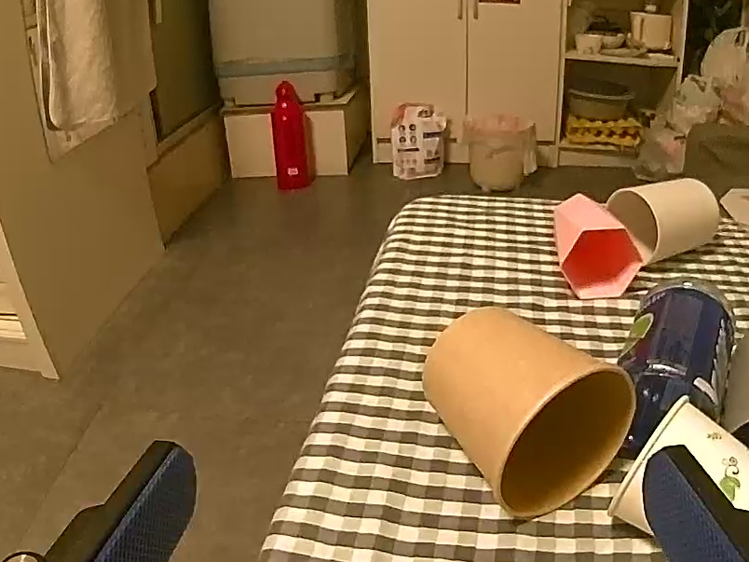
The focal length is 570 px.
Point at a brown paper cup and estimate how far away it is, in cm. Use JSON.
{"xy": [509, 405], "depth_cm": 25.3}
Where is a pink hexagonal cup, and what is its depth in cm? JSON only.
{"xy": [596, 250], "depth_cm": 45.7}
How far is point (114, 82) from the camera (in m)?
1.20
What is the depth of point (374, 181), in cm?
205.9
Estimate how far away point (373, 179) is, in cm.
207.9
